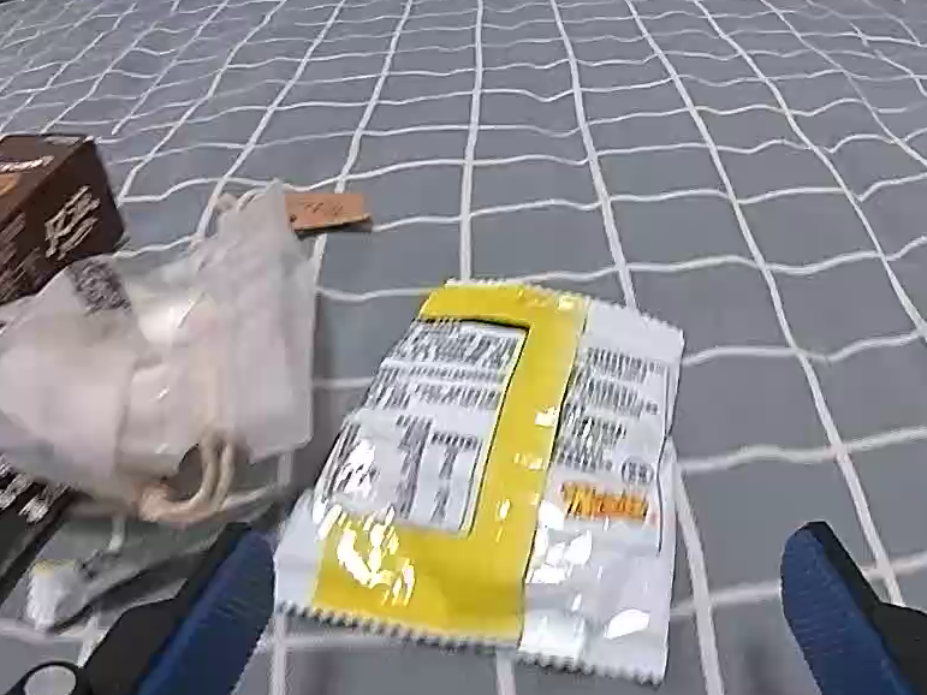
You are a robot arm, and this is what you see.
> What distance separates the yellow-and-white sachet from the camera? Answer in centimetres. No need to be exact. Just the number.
16
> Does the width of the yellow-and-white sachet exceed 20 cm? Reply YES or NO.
NO
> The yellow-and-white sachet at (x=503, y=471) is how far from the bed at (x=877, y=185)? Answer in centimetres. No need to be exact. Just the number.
20
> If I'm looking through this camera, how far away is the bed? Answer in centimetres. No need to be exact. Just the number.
27
